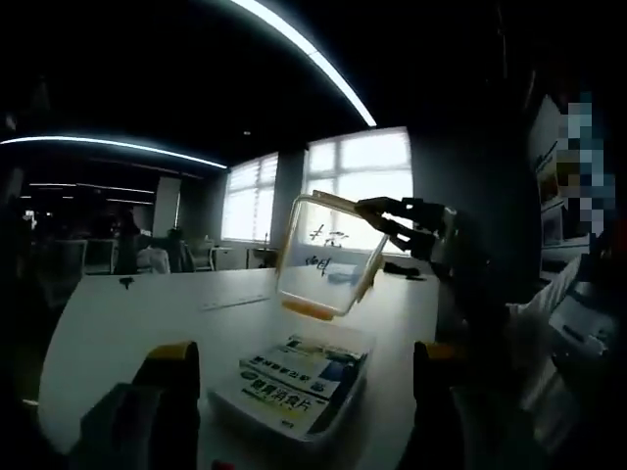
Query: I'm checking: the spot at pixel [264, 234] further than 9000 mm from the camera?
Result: No
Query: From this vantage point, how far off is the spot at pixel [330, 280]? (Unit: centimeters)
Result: 38.8 cm
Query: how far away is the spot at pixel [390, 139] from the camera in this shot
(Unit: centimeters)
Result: 245.1 cm
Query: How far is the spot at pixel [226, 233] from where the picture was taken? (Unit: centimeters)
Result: 442.8 cm
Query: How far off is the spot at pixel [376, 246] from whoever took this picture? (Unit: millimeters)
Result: 336 mm
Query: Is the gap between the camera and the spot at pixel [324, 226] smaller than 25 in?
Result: Yes
